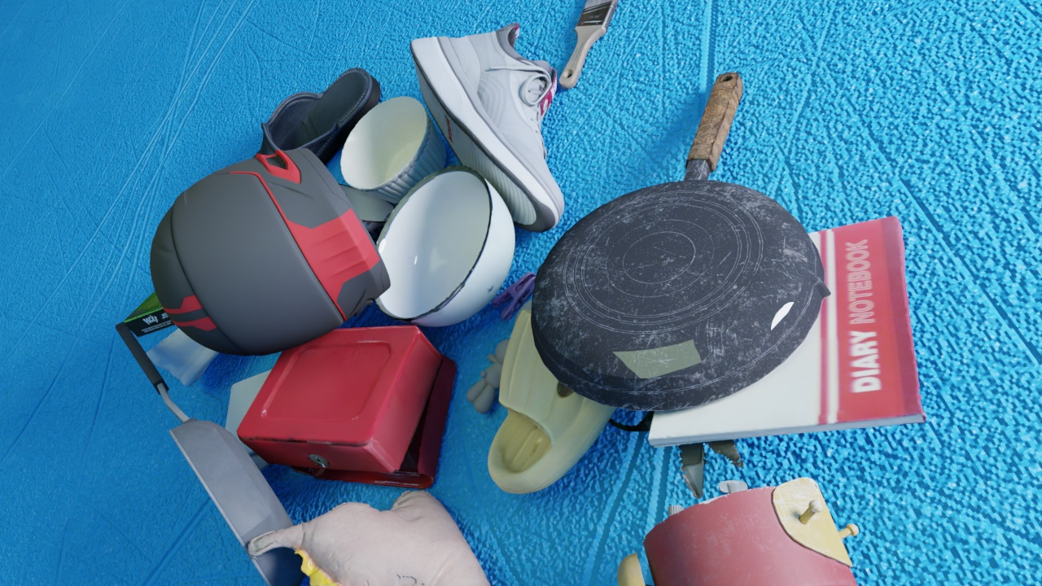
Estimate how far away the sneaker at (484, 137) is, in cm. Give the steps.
Edges: (505, 26), (538, 232)
Physical size across the line of sight: about 20.6 cm
Size in the image = sqrt((538 - 505)^2 + (232 - 26)^2) = 209 px
Focal length: about 750 px
Distance = focal length * physical size / size in the image = 750 * 20.6 / 209 = 73.9 cm
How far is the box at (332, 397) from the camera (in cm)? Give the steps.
Edges: (237, 429), (444, 429)
Physical size across the line of sight: about 18.6 cm
Size in the image = 444 - 237 = 207 px
Distance = focal length * physical size / size in the image = 750 * 18.6 / 207 = 67.4 cm
